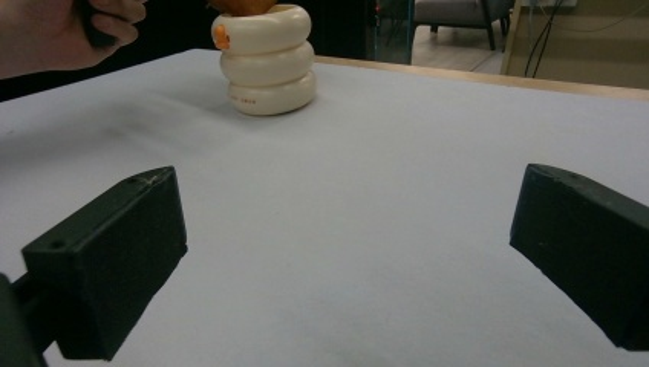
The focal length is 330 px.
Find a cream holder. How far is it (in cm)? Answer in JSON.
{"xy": [267, 49], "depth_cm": 32.3}
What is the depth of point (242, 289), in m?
0.177
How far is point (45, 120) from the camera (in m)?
0.416
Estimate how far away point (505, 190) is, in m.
0.225
